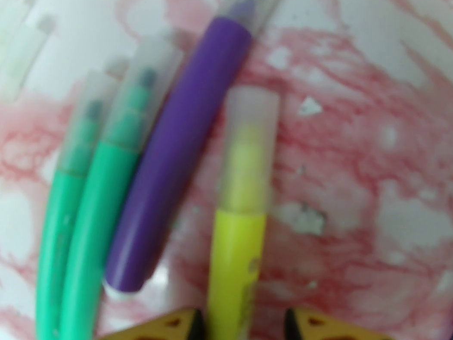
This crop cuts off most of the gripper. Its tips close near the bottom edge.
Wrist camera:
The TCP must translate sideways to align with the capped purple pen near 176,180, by 2 cm to the left.
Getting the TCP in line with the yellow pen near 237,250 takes 0 cm to the left and 3 cm up.
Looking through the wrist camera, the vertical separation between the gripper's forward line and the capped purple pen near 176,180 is 5 cm up.
